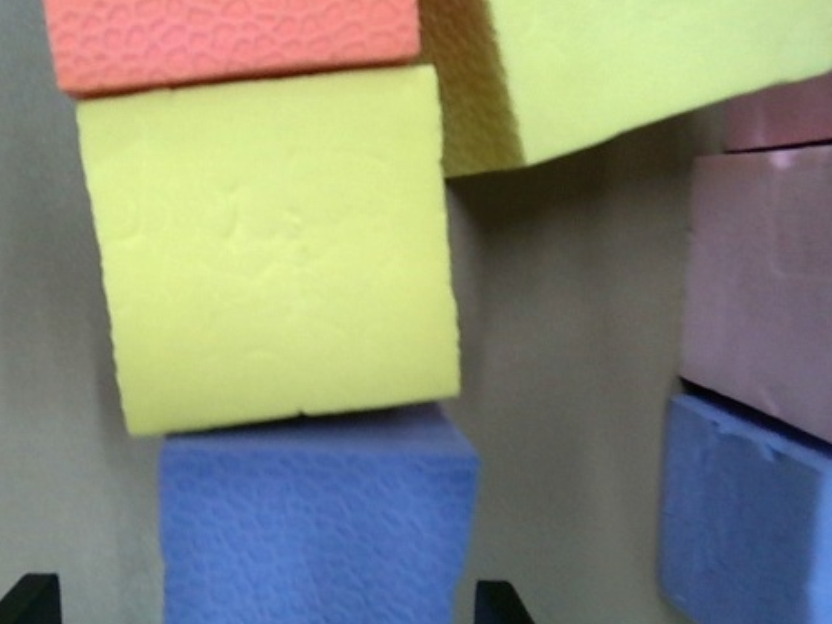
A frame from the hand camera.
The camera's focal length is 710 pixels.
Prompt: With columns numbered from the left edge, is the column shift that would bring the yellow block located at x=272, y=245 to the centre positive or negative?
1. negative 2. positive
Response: 2

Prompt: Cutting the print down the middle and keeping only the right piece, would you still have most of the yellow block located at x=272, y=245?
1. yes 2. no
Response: 2

